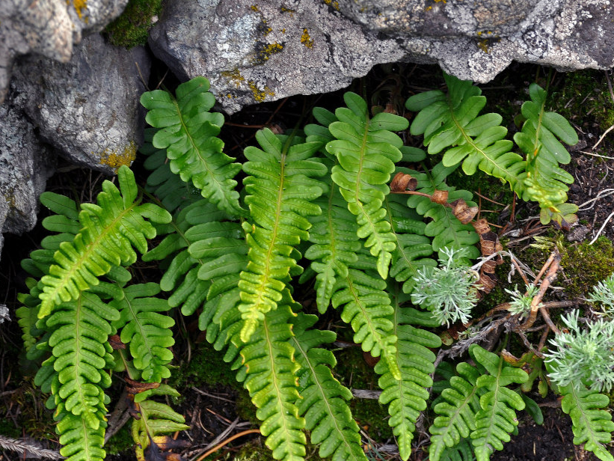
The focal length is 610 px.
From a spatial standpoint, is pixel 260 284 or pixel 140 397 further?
pixel 140 397

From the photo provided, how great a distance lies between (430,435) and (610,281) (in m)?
1.32

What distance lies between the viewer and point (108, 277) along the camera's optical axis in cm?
336

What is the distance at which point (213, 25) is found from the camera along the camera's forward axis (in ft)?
10.5

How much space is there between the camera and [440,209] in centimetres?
336

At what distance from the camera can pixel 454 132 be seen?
10.9ft

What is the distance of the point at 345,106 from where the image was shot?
377 centimetres

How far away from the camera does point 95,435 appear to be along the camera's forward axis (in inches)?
123

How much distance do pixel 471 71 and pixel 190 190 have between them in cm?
162

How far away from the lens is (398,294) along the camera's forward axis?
134 inches

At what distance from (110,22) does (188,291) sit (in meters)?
1.37

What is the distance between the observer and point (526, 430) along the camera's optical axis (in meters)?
3.48

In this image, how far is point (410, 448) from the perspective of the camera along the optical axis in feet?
10.6

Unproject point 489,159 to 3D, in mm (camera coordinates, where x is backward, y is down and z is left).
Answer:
(-3230, -373, -965)

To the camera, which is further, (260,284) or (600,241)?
(600,241)

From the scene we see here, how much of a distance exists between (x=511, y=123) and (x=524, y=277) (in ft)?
2.93

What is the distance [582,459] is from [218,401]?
2.13 m

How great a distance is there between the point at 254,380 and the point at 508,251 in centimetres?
157

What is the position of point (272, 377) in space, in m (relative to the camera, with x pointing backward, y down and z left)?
(-3.14, 0.76, 0.18)

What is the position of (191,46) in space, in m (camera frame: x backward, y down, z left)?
(-3.25, -0.96, 0.60)
